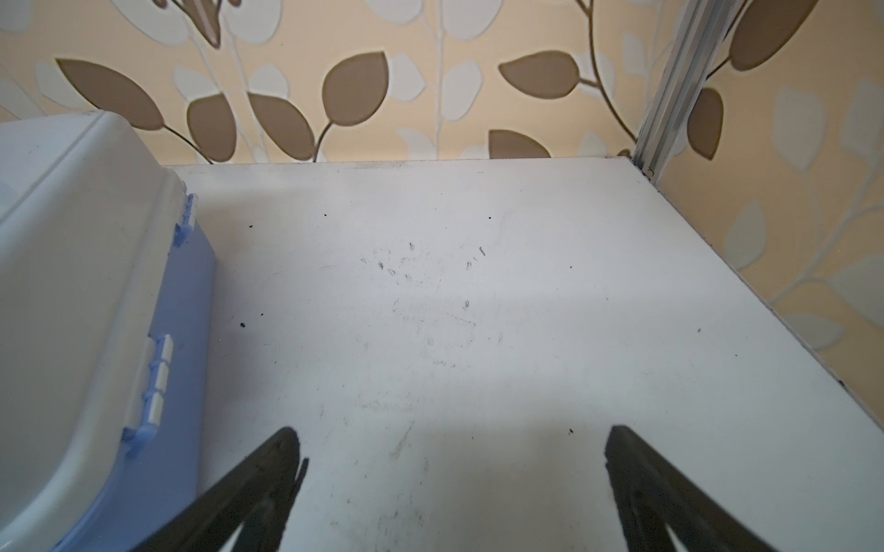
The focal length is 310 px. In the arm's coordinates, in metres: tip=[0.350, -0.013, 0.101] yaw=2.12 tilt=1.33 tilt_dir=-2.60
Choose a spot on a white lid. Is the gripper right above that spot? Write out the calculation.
White lid: at (90, 202)
Going straight down, the gripper lands at: (447, 526)
Gap right in the picture ~ -0.179 m
Gap up in the picture ~ 0.102 m
Picture right, in the arm's axes = (cos(yaw), sin(yaw)) = (cos(2.12), sin(2.12)) = (-0.522, 0.853)
Picture up, in the arm's axes = (-sin(yaw), cos(yaw)) = (-0.853, -0.522)
Move = gap right * picture right + gap up * picture up = -0.179 * (-0.522, 0.853) + 0.102 * (-0.853, -0.522) = (0.006, -0.206) m
Goal = tip + move = (0.350, -0.013) + (0.006, -0.206) = (0.356, -0.219) m
Distance to move = sqrt(0.006**2 + (-0.206)**2) = 0.206 m
Lined up (within 0.02 m)? 0.206 >= 0.02, so no
